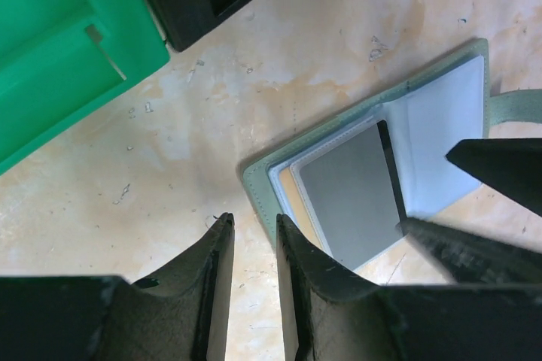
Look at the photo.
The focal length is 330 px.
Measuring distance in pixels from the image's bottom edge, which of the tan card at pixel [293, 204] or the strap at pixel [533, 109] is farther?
The strap.
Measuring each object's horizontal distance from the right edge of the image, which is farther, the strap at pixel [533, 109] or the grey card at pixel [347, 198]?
The grey card.
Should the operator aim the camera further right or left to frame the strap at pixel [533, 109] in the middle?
Right.
